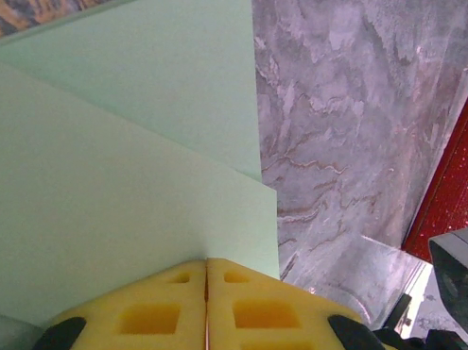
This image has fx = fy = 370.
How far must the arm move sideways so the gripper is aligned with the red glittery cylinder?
216 millimetres right
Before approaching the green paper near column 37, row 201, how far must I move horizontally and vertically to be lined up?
26 millimetres left, 38 millimetres up
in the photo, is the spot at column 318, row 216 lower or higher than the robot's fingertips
higher
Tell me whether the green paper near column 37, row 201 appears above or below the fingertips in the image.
above
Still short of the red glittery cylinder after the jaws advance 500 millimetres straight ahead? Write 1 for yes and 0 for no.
0
